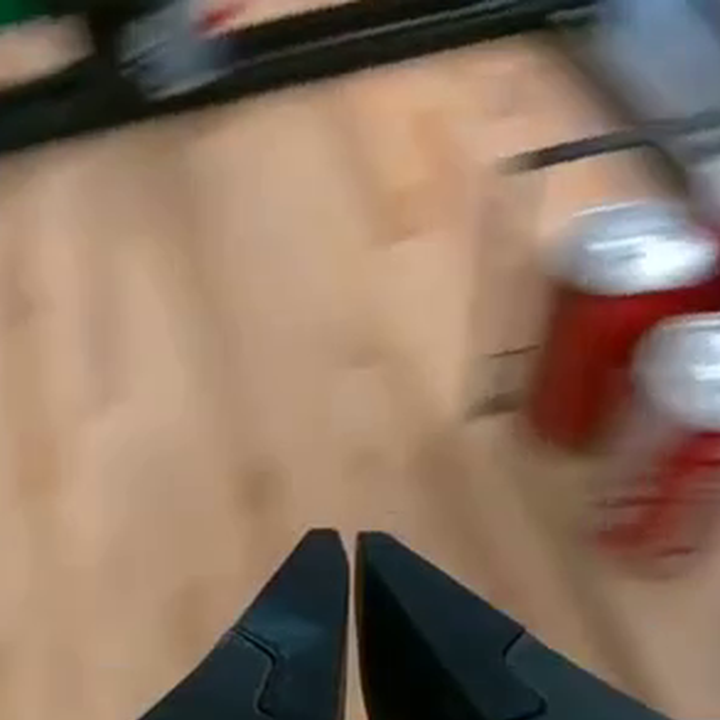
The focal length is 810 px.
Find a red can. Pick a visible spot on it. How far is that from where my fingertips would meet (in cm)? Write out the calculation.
Where the fingertips would meet: pixel (365, 577), depth ≈ 10.9 cm
Red can: pixel (632, 266), depth ≈ 31.7 cm
Ahead = object depth - fingertip depth = 31.7 - 10.9 = 20.8 cm
Right of the fingertips ≈ 12.6 cm
Down from the fingertips ≈ -8.7 cm
Straight-line distance = sqrt(ahead^2 + right^2 + down^2) = sqrt(20.8^2 + 12.6^2 + (-8.7)^2) = 25.8 cm
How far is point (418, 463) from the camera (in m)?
0.471
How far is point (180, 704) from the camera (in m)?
0.063
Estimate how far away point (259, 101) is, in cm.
67.2
